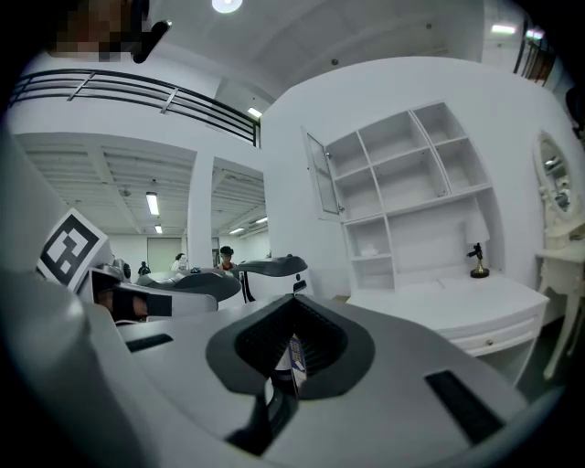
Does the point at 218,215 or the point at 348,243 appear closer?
the point at 348,243

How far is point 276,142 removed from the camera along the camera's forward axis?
2.33m

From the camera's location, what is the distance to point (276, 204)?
2.21 m

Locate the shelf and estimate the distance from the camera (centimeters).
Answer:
[402,175], 93.2 centimeters

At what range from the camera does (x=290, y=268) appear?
116.2 centimetres

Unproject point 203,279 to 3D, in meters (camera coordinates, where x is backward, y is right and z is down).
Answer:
(-0.548, -0.406, 0.224)

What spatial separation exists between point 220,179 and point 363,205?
302.4cm

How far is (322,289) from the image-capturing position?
1.48m

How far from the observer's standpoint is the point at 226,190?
3521 mm

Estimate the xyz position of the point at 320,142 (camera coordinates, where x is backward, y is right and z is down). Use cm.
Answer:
(-106.8, 24.0, -76.1)

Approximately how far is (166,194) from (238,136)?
2472mm

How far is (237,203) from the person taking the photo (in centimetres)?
441.7

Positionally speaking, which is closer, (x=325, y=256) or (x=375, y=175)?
(x=375, y=175)

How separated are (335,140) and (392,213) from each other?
0.79 meters

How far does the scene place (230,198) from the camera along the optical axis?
4.03 meters

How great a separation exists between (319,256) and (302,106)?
2.40 m

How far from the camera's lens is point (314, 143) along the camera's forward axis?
98.3 centimetres

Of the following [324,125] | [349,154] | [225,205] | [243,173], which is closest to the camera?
[349,154]
